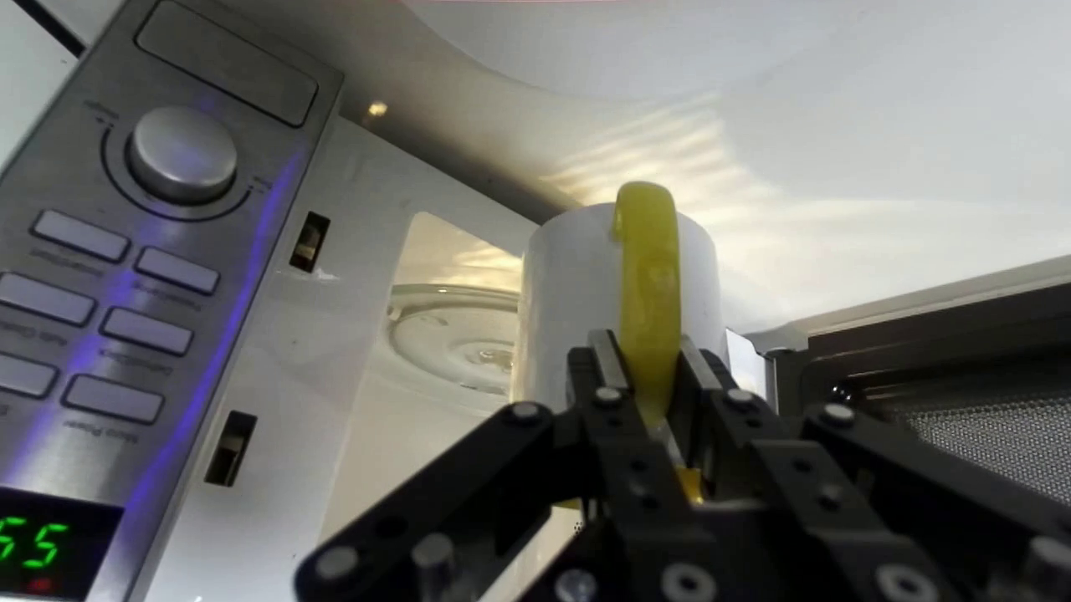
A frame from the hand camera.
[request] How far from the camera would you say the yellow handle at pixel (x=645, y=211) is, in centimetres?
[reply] 17.0 cm.
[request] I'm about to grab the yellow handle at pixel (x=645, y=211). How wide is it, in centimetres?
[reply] 1.6 cm.
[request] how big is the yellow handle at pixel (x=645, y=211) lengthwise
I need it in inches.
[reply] 2.9 in.
